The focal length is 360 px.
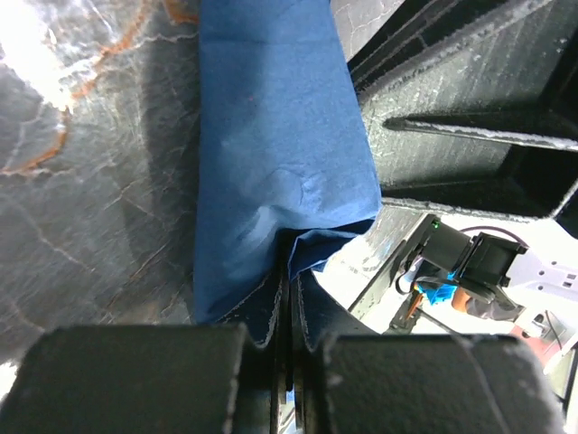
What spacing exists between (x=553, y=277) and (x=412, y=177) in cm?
41.0

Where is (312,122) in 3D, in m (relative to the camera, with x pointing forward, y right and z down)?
(0.078, 0.004, -0.021)

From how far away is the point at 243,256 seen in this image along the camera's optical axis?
0.10 m

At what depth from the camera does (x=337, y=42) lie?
0.243ft

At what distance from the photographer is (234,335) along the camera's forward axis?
3.4 centimetres

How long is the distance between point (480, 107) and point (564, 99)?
0.02 meters

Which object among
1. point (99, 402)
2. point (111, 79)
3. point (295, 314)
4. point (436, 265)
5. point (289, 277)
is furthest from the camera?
point (436, 265)

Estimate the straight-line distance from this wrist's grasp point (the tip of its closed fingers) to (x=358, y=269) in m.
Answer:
0.18

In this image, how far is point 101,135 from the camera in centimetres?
6.5

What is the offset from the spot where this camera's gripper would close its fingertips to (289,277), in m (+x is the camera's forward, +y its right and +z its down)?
(-0.038, 0.000, 0.000)

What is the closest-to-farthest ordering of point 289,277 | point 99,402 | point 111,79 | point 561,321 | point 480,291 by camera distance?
point 99,402 < point 111,79 < point 289,277 < point 480,291 < point 561,321

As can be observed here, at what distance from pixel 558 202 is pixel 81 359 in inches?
4.25

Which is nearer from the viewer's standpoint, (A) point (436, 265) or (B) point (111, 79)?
(B) point (111, 79)

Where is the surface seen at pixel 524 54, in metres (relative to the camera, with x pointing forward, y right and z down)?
(0.076, 0.050, -0.036)

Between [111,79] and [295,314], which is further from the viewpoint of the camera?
[295,314]

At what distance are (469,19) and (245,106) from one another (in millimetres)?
47

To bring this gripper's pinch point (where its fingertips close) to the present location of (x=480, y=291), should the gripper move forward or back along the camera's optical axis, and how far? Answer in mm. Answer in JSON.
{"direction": "forward", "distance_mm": 323}

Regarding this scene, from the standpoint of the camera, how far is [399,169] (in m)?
0.09

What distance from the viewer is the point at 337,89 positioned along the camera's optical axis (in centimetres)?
7.6

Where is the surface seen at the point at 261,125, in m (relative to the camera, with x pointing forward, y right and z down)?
(0.076, -0.007, -0.020)

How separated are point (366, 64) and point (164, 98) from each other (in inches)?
1.80

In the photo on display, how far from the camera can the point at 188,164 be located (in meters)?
0.09

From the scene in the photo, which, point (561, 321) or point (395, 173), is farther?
point (561, 321)

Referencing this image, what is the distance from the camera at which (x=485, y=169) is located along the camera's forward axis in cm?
9.9

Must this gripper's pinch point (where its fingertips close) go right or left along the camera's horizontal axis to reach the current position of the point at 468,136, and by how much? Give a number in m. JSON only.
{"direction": "right", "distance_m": 0.043}

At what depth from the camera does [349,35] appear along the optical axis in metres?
0.12
